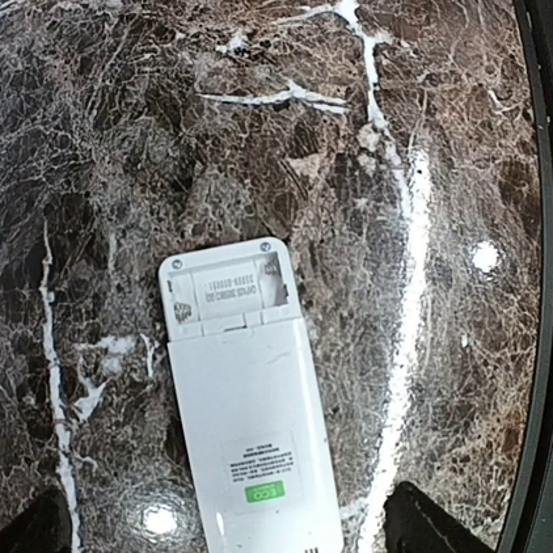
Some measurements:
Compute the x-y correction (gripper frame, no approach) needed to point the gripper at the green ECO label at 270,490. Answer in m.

0.017 m right, then 0.057 m down

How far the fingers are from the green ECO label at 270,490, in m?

0.079 m

